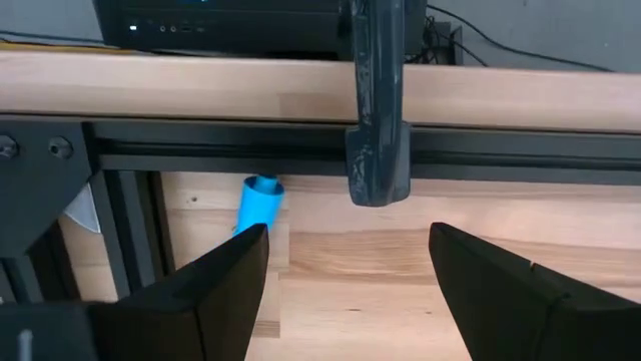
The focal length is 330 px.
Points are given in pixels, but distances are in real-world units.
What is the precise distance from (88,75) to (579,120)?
21.0 centimetres

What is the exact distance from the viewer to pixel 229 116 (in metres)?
0.140

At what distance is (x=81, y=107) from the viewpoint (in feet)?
0.455

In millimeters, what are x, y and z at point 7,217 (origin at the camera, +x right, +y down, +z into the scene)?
(-132, 14, 135)

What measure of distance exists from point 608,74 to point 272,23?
14.1cm

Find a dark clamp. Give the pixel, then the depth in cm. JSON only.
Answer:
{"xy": [376, 110], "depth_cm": 10.7}

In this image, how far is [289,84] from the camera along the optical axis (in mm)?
136

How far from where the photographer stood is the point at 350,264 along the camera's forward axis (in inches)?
6.66

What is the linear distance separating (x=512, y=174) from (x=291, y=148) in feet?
0.294

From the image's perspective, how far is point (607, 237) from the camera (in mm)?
163

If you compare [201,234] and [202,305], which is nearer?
[202,305]

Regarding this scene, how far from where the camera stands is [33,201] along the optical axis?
0.436 feet

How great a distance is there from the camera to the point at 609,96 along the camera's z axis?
13.6 cm

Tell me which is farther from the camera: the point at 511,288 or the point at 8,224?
the point at 8,224

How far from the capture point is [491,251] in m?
0.082

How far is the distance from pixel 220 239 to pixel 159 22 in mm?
101

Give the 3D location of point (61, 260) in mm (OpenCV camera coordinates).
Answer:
(-131, 38, 161)

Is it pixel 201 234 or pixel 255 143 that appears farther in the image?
pixel 201 234
